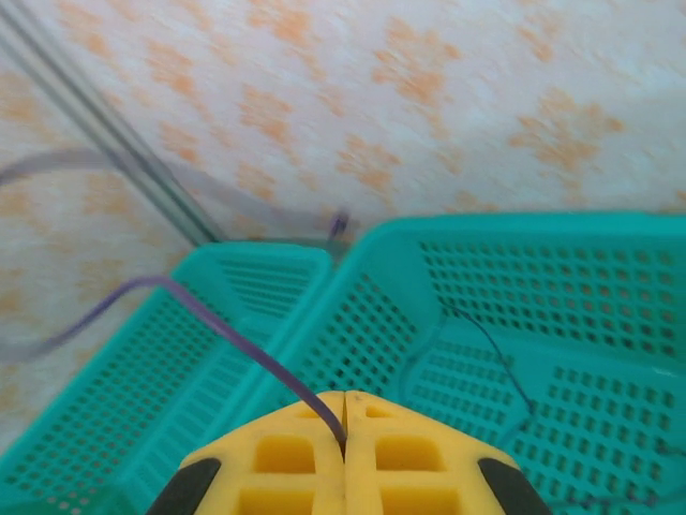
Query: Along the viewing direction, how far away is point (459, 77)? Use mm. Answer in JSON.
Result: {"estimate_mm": 240}
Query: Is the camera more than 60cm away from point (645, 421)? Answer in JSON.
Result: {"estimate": false}
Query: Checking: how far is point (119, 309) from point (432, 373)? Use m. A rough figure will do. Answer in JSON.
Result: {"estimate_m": 0.36}
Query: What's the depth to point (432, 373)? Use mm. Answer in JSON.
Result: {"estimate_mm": 349}
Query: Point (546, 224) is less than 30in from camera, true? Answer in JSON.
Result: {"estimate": true}
